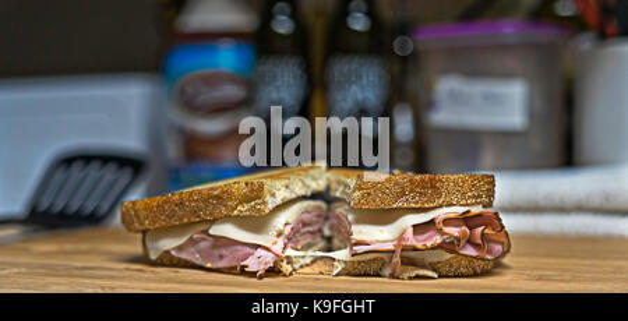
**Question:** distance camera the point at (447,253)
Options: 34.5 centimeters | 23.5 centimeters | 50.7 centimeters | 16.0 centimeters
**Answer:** 50.7 centimeters

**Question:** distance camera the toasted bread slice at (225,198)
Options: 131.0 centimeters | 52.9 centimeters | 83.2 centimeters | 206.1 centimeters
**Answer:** 52.9 centimeters

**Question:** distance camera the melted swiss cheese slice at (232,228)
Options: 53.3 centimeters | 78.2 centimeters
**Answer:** 53.3 centimeters

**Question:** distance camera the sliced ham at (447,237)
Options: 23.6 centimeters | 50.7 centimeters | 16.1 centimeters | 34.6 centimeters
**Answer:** 50.7 centimeters

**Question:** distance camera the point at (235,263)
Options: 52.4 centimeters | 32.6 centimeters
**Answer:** 52.4 centimeters

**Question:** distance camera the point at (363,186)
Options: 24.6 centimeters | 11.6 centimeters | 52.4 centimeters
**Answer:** 52.4 centimeters

